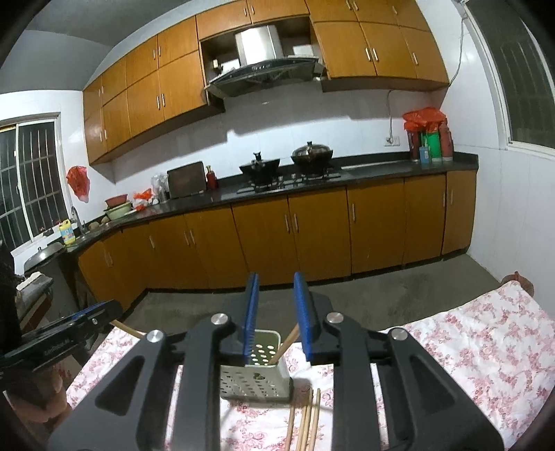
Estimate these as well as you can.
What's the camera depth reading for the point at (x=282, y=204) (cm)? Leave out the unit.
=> 136
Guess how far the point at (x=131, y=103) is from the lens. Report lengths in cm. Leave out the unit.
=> 137
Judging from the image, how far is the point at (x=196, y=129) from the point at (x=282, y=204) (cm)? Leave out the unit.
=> 120
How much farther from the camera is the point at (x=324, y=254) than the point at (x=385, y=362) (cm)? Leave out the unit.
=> 139
